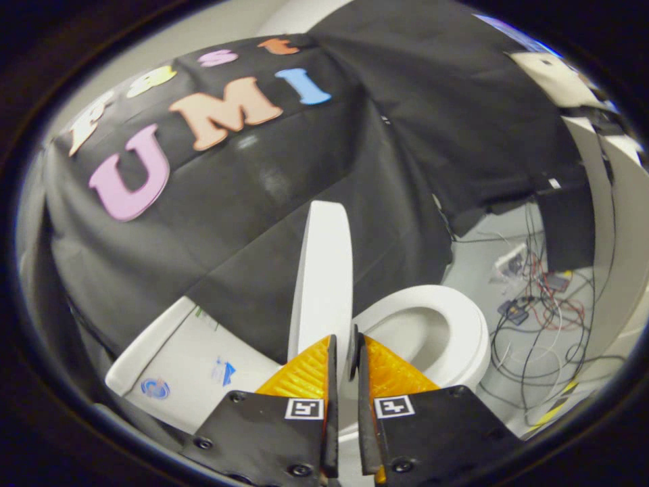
If you measured from the camera, how much farther would point x=441, y=257 be than point x=293, y=207? (Unit: cm) 25.6 cm.
depth of the white tank located at x=192, y=366
(Unit: cm) 27.5 cm.
what is distance of point x=286, y=136 to the camera
(Unit: cm) 69.4 cm.
Need the closer of point x=505, y=129 and point x=180, y=361 to the camera. Point x=180, y=361.
